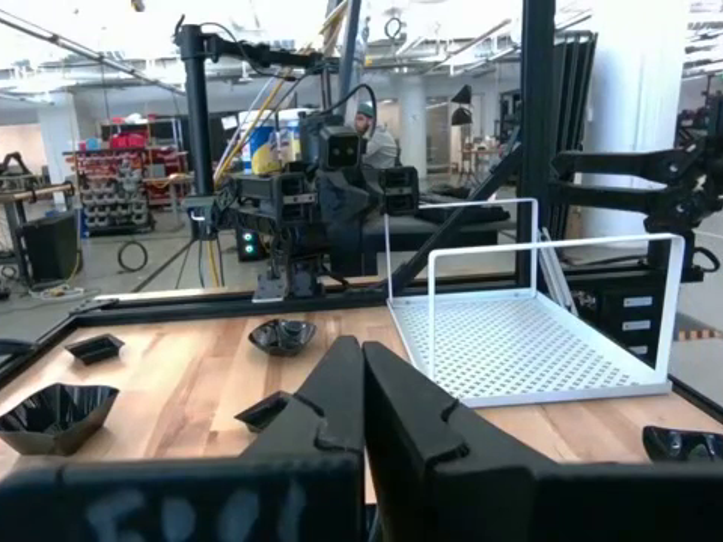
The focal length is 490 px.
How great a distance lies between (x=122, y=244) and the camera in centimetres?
406.6

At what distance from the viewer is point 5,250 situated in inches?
136.67

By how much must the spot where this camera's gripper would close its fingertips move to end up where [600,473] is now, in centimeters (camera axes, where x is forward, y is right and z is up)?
(-7.2, 1.7, 0.5)

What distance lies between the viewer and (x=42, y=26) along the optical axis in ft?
12.187

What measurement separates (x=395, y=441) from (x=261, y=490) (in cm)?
4.3

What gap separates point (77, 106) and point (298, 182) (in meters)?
4.422

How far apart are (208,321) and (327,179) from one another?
0.236m

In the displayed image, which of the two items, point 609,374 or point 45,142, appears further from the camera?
point 45,142

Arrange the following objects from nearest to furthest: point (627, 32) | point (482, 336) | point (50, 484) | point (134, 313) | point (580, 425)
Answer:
point (50, 484), point (580, 425), point (482, 336), point (134, 313), point (627, 32)

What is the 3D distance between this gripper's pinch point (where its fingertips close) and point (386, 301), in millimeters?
561

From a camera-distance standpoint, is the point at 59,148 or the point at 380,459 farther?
the point at 59,148

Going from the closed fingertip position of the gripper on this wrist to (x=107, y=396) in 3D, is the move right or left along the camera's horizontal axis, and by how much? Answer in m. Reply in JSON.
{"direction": "left", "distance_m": 0.229}

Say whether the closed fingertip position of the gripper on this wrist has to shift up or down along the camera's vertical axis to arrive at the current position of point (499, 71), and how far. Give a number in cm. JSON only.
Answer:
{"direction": "up", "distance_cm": 161.9}

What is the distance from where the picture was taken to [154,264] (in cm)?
367.8

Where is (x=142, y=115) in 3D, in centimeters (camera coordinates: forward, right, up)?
(418.6, -195.0, 138.7)

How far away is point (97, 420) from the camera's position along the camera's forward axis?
0.402 meters

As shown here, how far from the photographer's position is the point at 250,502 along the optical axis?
35 mm

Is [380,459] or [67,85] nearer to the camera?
[380,459]

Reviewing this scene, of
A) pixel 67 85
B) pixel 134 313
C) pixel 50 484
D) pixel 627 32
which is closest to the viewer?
pixel 50 484

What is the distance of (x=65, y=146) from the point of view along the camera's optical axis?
4134 mm

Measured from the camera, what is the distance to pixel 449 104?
12.624ft

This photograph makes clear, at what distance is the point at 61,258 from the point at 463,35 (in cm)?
355.6

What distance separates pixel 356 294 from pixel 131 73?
4.218 m

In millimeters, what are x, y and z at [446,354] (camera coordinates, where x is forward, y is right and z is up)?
(498, 84, -84)

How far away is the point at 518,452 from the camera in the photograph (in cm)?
6.2

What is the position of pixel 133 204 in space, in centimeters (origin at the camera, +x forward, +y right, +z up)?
(423.8, -205.8, 60.5)

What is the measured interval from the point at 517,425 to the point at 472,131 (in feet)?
12.596
